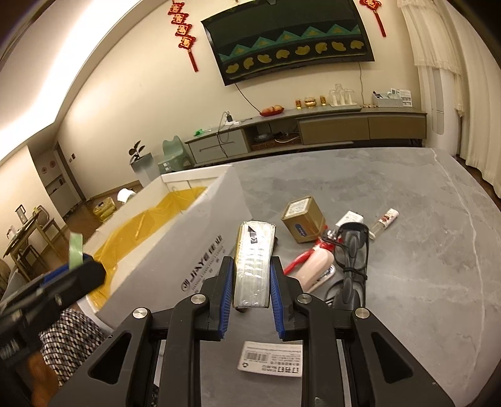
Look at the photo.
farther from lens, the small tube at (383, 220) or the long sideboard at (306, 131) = long sideboard
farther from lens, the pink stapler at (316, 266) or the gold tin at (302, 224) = gold tin
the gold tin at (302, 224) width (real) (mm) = 60
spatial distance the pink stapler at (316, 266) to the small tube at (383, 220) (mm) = 156
